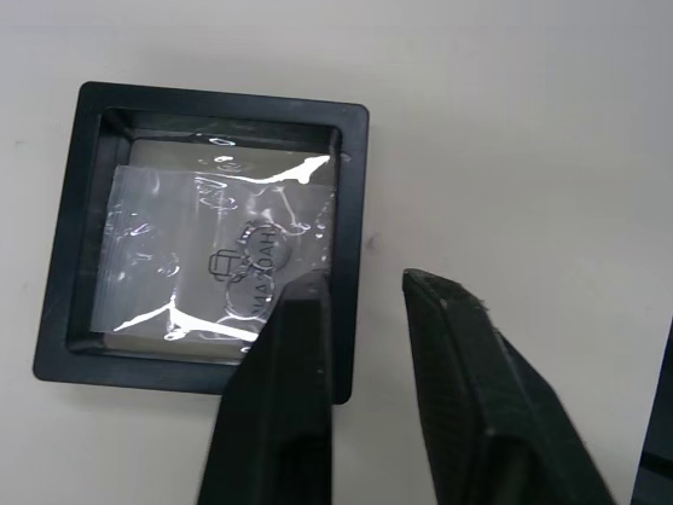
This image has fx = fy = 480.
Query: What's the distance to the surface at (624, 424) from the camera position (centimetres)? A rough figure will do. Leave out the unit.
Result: 12
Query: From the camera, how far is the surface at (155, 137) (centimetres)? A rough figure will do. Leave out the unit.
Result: 11
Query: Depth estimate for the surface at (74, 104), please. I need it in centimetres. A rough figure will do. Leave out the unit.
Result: 12
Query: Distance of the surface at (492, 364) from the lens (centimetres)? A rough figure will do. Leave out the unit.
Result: 7
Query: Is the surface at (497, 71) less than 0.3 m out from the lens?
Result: yes
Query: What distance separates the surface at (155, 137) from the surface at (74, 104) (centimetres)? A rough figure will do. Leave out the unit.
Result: 3
